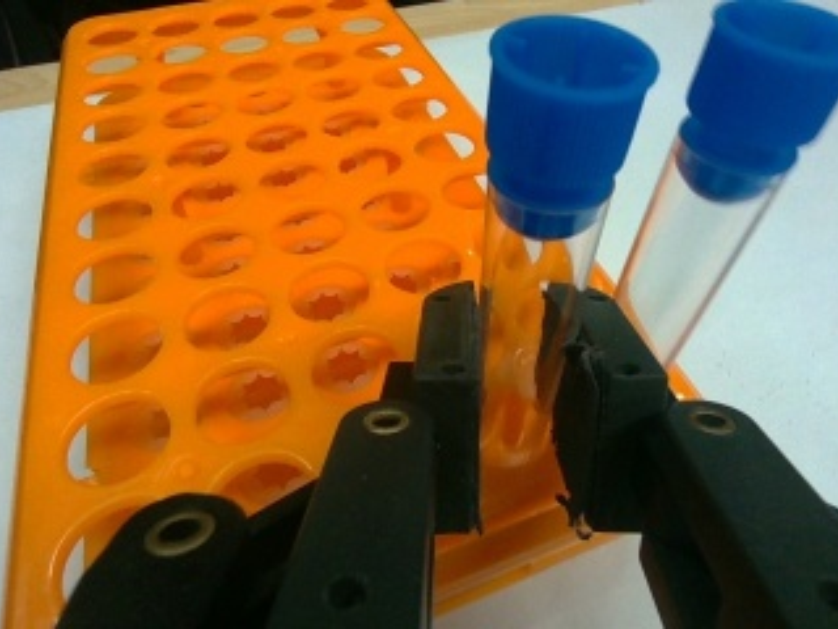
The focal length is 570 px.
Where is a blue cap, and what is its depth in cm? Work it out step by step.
Position in the image: (574, 69)
Endpoints: (487, 124), (631, 130)
Apparent size = sqrt((631 - 487)^2 + (130 - 124)^2) = 144 px
Actual size ≈ 1.2 cm
Distance = focal length * actual size / apparent size = 570 * 1.2 / 144 = 4.8 cm
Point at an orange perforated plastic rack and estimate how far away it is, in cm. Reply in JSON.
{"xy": [265, 197], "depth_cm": 15.3}
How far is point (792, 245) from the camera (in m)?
0.21
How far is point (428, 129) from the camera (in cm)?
17.5
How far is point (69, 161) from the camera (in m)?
0.16
